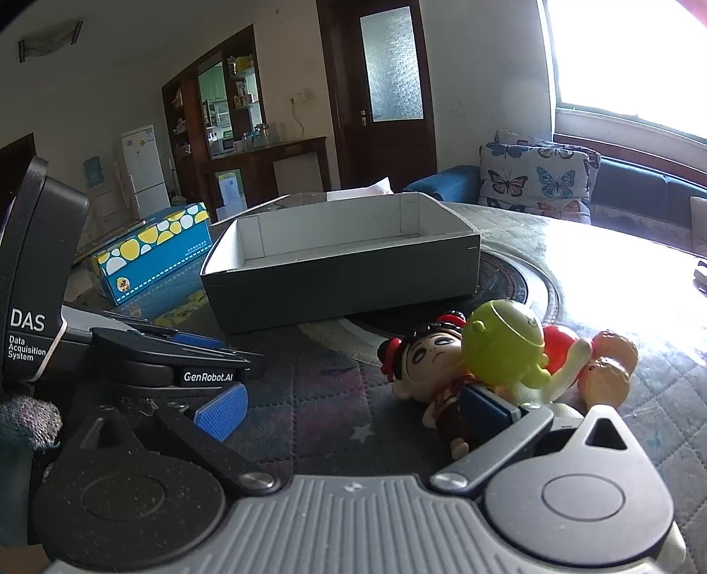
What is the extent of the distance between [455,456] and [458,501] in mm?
127

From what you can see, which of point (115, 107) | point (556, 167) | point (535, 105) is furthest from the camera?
point (115, 107)

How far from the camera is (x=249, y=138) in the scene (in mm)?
2360

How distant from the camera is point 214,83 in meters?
3.094

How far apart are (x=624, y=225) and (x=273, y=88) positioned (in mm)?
2820

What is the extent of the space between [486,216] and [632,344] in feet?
1.372

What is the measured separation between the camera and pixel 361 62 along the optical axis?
2066 millimetres

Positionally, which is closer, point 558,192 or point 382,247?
point 382,247

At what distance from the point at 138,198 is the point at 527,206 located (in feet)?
13.281

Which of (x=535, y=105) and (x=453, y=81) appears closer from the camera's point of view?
(x=535, y=105)

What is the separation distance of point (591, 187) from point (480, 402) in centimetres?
171.9

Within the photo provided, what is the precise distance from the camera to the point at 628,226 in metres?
1.183

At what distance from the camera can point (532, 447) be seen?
71 mm

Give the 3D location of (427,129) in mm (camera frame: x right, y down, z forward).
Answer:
(481, -1144, 1863)

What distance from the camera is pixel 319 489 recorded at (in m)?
0.055

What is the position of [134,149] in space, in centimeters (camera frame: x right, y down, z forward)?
(-268.9, -194.8, 304.4)

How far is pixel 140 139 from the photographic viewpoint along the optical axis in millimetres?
3068

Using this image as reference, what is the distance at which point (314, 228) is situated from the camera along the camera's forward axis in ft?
1.493

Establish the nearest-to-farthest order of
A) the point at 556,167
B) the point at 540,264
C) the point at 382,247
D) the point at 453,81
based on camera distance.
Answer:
the point at 382,247, the point at 540,264, the point at 556,167, the point at 453,81

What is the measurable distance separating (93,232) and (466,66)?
170.99 inches

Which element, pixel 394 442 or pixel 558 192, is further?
pixel 558 192

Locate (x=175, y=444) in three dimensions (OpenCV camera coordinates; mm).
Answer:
(-44, 34, 68)

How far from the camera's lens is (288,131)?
253.7cm
